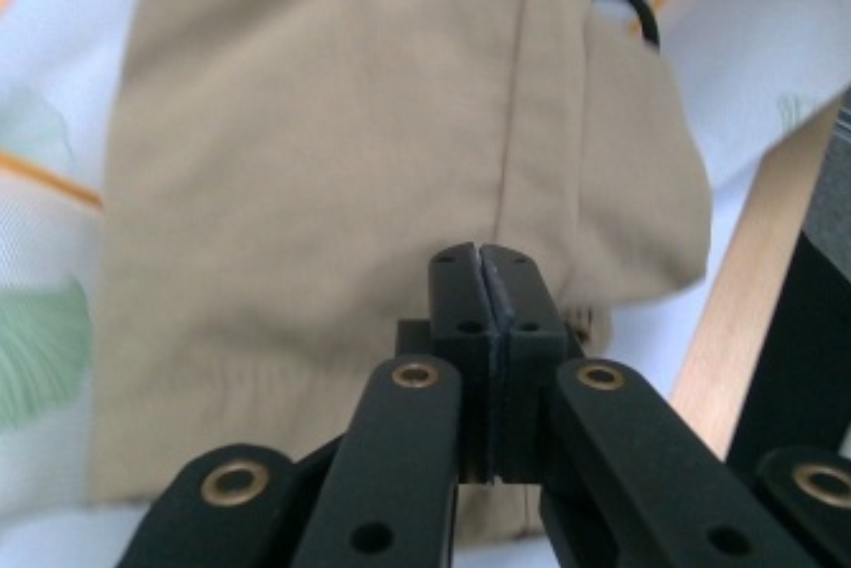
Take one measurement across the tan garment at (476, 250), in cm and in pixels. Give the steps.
Actual size ≈ 13.1 cm
Endpoints: (105, 250), (707, 250)
Size in the image = 707 - 105 = 602 px
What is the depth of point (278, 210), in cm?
10.4
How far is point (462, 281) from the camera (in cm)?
9.3
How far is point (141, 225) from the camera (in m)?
0.102
